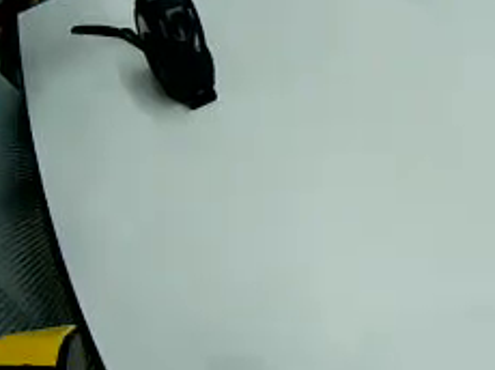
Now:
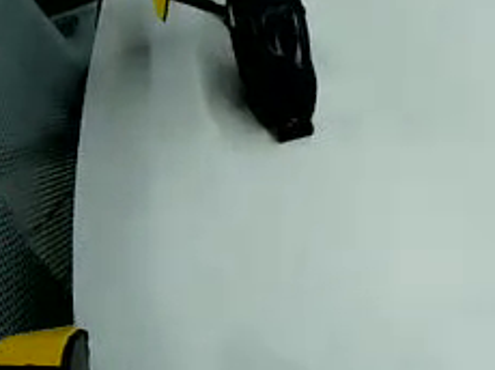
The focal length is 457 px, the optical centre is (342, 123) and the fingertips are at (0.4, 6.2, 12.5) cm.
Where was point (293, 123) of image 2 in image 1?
[200, 93]
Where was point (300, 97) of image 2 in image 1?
[203, 73]
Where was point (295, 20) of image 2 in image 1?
[191, 15]
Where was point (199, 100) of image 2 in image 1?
[124, 97]
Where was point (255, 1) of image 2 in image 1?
[158, 8]
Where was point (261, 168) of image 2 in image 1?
[184, 131]
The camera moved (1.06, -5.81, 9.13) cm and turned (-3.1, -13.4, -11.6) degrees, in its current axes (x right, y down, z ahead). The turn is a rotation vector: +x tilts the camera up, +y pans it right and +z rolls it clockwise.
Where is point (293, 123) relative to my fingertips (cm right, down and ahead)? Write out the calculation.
Match in image 1: (200, 93)
Lens distortion: small
Corrected for the turn = (200, 93) rotated by (3.1, 13.4, 11.6) degrees = (321, 53)
Disparity in y = 53 - 123 = -70 px
Pixels from centre = 53 - 123 = -70 px
Depth = (focal length * move down - pixels from centre * move ahead) / disparity = (457 * (-5.81) - (-70) * 9.13) / (-70) = (-2655.17 - (-639.1)) / (-70) = -2016.07 / (-70) = 28.8 cm
Right of the camera = (x - centre x) * depth / focal length = (293 - 342) * 28.8 / 457 = -3.1 cm
Down from the camera = (y - centre y) * depth / focal length = (123 - 123) * 28.8 / 457 = 0.0 cm
From the fingertips = (right, down, depth) - fingertips = (-3.1, 0.0, 28.8) - (0.4, 6.2, 12.5) = (-3.5, -6.2, 16.3) cm
If I closed now, would that point be between the fingertips? no
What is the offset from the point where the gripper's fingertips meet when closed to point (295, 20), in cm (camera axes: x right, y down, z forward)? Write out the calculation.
Match in image 1: (191, 15)
Lens distortion: too large to triangulate
Estimated depth ≈ 27.0 cm
Right of the camera = (x - centre x) * depth / focal length = (295 - 342) * 27.0 / 457 = -2.8 cm
Down from the camera = (y - centre y) * depth / focal length = (20 - 123) * 27.0 / 457 = -6.1 cm
From the fingertips = (right, down, depth) - fingertips = (-2.8, -6.1, 27.0) - (0.4, 6.2, 12.5) = (-3.2, -12.3, 14.5) cm
If I closed now, would that point be between the fingertips? no
